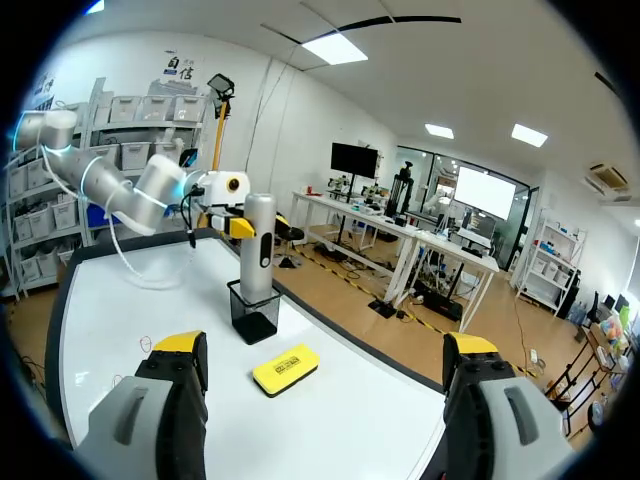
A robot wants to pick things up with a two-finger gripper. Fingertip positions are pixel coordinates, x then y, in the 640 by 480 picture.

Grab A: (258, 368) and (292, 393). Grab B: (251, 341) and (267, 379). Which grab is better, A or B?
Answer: A

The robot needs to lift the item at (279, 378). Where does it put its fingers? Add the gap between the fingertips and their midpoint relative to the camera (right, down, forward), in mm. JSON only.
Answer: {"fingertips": [[278, 354], [297, 394]], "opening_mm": 88, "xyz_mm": [-62, 207, 291]}

